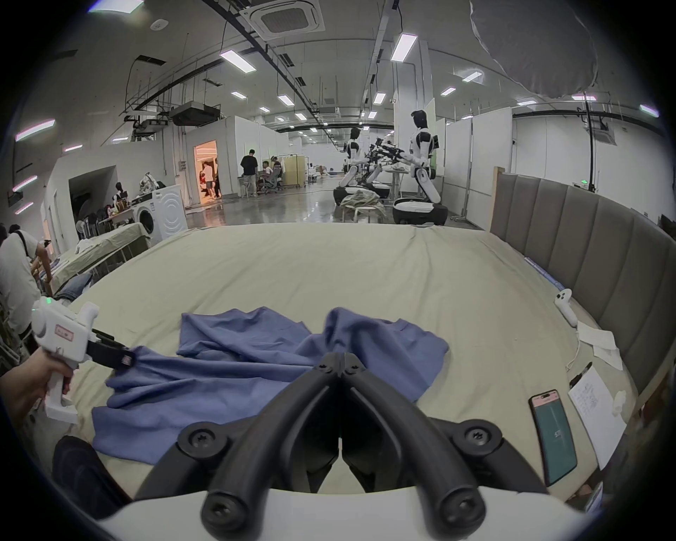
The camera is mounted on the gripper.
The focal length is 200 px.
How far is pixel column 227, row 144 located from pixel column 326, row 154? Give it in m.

3.66 meters

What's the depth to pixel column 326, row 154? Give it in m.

6.64 meters

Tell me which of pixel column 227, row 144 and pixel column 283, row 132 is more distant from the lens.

Pixel column 283, row 132

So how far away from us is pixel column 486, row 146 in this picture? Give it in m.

1.96 meters

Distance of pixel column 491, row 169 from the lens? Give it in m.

1.98 meters

